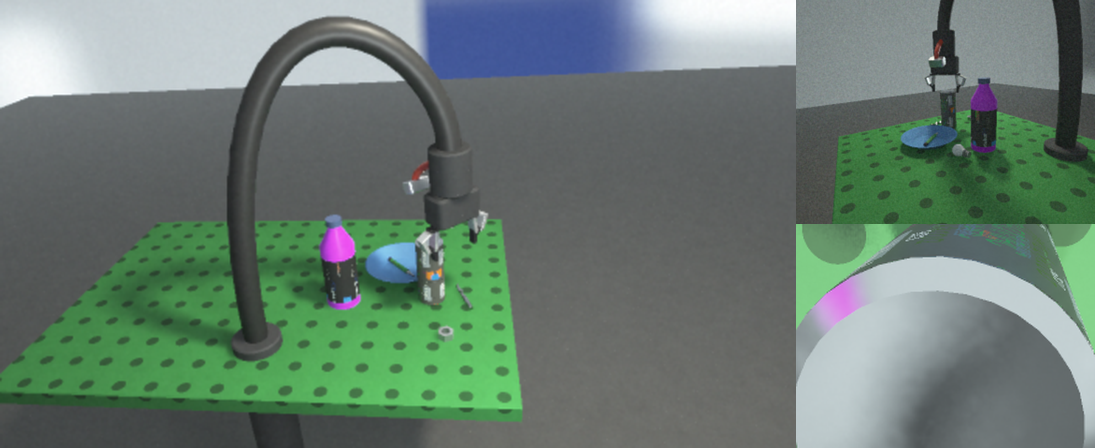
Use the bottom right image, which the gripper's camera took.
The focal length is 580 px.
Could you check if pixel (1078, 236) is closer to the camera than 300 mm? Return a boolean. True
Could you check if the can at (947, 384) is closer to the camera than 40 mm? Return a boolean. False
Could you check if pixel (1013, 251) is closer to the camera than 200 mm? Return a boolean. True
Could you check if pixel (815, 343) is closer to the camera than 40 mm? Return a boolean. False
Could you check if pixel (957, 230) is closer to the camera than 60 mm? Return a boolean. False
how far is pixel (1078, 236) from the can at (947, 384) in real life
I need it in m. About 0.138 m apart.
